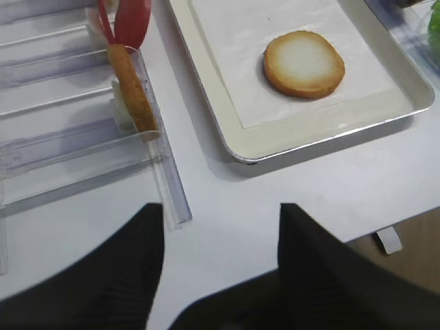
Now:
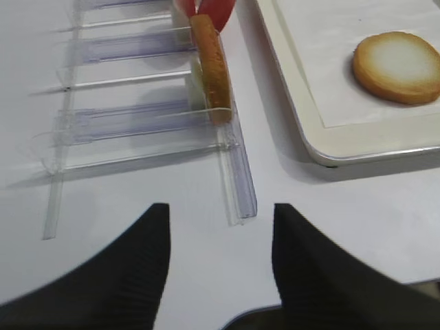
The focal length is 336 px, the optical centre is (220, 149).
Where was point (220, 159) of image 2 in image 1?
[154, 171]
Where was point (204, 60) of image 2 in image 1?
[125, 94]
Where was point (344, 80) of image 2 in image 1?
[257, 81]
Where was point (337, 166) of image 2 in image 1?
[256, 163]
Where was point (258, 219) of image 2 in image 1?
[194, 222]
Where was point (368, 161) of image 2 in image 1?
[280, 155]
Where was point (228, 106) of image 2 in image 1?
[155, 128]
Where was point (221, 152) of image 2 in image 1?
[155, 165]
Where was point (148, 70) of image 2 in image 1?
[72, 89]
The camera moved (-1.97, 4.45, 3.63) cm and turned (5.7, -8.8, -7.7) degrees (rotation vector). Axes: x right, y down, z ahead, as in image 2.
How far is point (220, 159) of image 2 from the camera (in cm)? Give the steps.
In image 1: (154, 171)
Lens distortion: small
With the camera's turn undone = (154, 171) rotated by (-5.7, 8.8, 7.7) degrees = (201, 199)
Disparity in y = 199 − 159 = 40 px
Pixels from centre = 199 − 149 = 50 px
Depth = (focal length × move down − pixels from centre × move ahead) / disparity = (336 × 4.45 − 50 × 3.63) / 40 = (1495.2 − 181.5) / 40 = 1313.7 / 40 = 32.8 cm
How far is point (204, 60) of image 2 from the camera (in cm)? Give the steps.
In image 1: (125, 94)
Lens distortion: small
With the camera's turn undone = (125, 94) rotated by (-5.7, 8.8, 7.7) degrees = (185, 121)
Disparity in y = 121 − 60 = 61 px
Pixels from centre = 121 − 149 = -28 px
Depth = (focal length × move down − pixels from centre × move ahead) / disparity = (336 × 4.45 − (-28) × 3.63) / 61 = (1495.2 − (-101.64)) / 61 = 1596.84 / 61 = 26.2 cm
